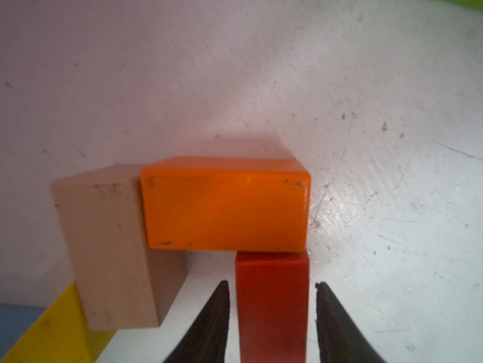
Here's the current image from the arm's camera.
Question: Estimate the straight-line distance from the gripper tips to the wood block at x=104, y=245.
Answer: Roughly 71 mm.

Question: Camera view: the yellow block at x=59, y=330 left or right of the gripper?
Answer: Left.

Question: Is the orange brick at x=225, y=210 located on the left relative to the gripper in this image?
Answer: Yes.

